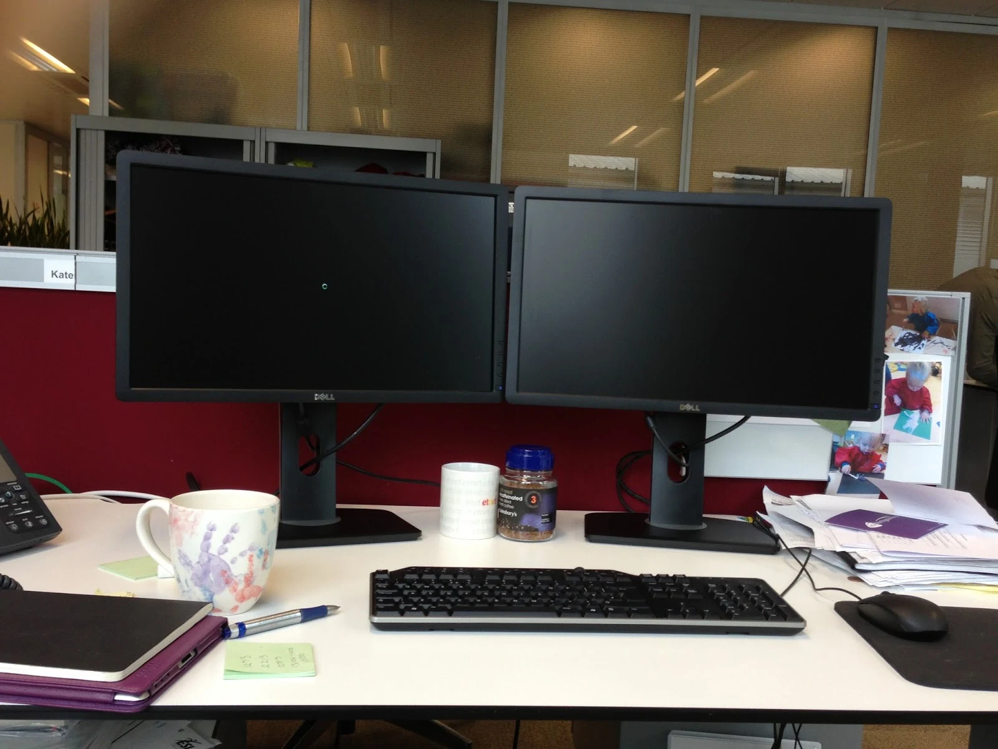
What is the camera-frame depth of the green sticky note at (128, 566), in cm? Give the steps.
Edges: (100, 569), (152, 559)
True size across the view ≈ 6.0 cm
Size in the image = √((152 - 100)² + (569 - 559)²) = 53 px
Focal length ≈ 760 px
Depth = focal length · true size / size in the image = 760 · 6.0 / 53 = 86.0 cm
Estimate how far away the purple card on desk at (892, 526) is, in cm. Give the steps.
Edges: (825, 521), (944, 525)
True size across the view ≈ 16.5 cm
Size in the image = √((944 - 825)² + (525 - 521)²) = 119 px
Depth = focal length · true size / size in the image = 760 · 16.5 / 119 = 105.4 cm
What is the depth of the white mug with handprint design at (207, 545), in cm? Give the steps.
Edges: (135, 529), (278, 529)
True size across the view ≈ 13.7 cm
Size in the image = 278 - 135 = 143 px
Depth = focal length · true size / size in the image = 760 · 13.7 / 143 = 72.8 cm
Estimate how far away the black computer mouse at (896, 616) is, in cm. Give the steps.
Edges: (856, 608), (948, 623)
True size across the view ≈ 9.3 cm
Size in the image = √((948 - 856)² + (623 - 608)²) = 93 px
Depth = focal length · true size / size in the image = 760 · 9.3 / 93 = 76.0 cm
